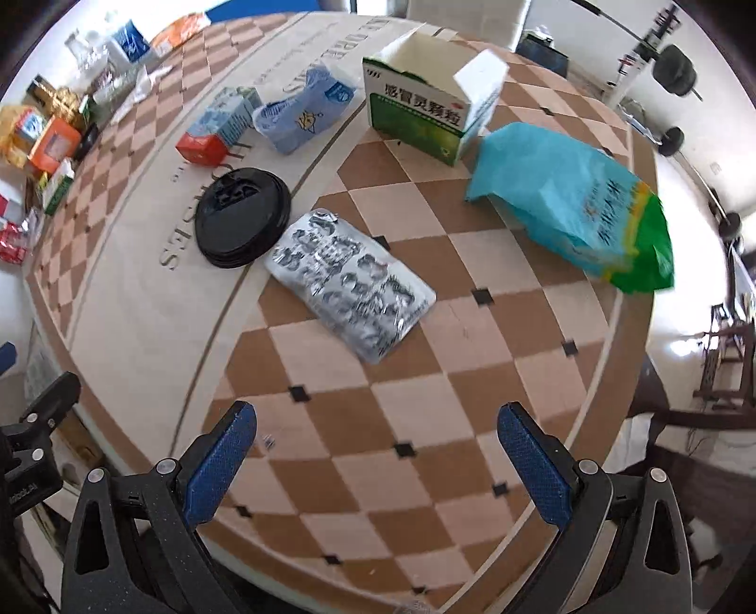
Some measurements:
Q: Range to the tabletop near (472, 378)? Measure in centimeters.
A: 19.3
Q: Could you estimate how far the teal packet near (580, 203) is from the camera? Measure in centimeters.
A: 15.3
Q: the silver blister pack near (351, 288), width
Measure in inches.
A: 2.7
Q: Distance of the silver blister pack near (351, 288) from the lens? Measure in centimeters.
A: 19.8
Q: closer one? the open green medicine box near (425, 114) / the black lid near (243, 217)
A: open green medicine box
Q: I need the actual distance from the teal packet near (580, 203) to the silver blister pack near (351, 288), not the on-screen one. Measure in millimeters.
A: 175
